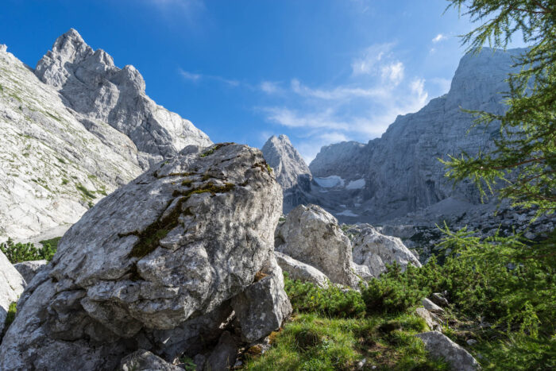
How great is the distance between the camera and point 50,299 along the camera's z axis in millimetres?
5434

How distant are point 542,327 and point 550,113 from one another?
5.25 metres

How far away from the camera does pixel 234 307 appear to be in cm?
667

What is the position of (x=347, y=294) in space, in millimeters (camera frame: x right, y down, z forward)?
(2532, 3964, 8648)

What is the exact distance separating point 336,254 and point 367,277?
4401 mm

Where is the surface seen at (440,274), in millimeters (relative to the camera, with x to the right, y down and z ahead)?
(8328, 4561, 12172)

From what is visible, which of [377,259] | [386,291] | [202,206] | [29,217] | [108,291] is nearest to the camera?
[108,291]

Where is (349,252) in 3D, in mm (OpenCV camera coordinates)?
(4550, 4270, 15195)

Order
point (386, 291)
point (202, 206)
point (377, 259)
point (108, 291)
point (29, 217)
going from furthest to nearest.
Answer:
1. point (29, 217)
2. point (377, 259)
3. point (386, 291)
4. point (202, 206)
5. point (108, 291)

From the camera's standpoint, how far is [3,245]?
1641 cm

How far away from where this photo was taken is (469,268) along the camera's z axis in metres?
11.1

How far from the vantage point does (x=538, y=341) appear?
4.28m

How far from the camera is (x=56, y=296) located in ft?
17.5

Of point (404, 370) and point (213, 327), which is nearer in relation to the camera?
point (404, 370)

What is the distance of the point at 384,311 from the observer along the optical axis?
26.8 feet

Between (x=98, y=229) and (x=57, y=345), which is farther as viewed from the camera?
(x=98, y=229)

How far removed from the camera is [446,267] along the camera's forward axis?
12.8 meters

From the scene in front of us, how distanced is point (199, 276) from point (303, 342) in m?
3.33

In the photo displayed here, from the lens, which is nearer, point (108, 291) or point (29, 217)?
point (108, 291)

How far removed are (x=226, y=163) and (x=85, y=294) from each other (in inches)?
193

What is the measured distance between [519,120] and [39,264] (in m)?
19.0

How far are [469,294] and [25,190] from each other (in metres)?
88.4

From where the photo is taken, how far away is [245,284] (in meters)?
6.38
